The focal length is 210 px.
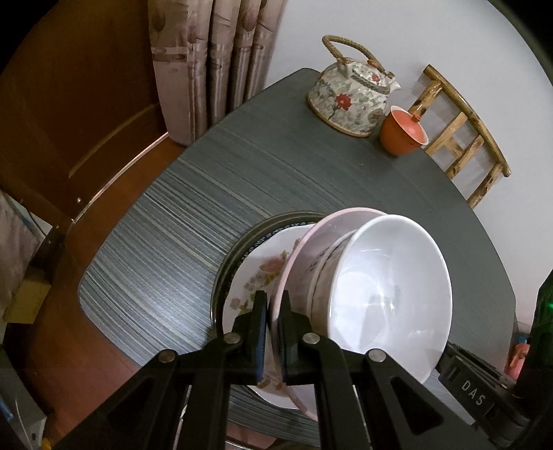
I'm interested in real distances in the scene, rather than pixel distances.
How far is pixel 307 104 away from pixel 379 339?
35.1cm

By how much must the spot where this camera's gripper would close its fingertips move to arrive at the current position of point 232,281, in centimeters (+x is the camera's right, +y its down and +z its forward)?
(-3.1, -0.1, 3.1)

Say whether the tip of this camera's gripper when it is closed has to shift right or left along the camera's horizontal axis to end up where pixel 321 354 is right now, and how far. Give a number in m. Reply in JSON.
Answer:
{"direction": "right", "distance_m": 0.018}

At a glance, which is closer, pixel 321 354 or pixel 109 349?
pixel 321 354

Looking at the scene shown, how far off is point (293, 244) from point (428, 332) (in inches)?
5.40

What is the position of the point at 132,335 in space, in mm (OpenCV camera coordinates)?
(-137, 94, 158)

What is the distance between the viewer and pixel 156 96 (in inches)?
22.47

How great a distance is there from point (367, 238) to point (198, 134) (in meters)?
0.77

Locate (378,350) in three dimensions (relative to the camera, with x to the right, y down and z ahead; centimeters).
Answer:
(4.0, 4.3, 6.6)

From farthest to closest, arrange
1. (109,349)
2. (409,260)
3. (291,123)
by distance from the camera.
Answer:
1. (109,349)
2. (291,123)
3. (409,260)

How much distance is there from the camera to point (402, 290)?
14.2 cm

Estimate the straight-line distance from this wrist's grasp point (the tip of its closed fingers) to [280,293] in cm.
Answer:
3.0

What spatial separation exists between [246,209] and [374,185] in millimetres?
197

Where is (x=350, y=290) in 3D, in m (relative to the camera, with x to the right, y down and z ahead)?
(0.058, 0.039, 0.147)

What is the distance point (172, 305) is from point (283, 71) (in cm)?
82.0

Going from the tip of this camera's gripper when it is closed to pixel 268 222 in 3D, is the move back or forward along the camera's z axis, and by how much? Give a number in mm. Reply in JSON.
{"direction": "forward", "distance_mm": 69}

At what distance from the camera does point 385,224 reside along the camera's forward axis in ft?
0.39

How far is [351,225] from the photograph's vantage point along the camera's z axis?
14.6 cm

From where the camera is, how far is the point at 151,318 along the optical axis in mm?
168

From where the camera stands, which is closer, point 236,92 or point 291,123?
point 291,123

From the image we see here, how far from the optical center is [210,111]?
0.65 meters

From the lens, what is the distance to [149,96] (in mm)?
544

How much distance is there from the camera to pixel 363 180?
28.2 cm

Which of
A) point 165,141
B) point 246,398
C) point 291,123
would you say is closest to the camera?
point 246,398

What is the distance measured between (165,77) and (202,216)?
23.75 inches

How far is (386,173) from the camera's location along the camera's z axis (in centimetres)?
30.2

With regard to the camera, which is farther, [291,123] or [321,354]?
[291,123]
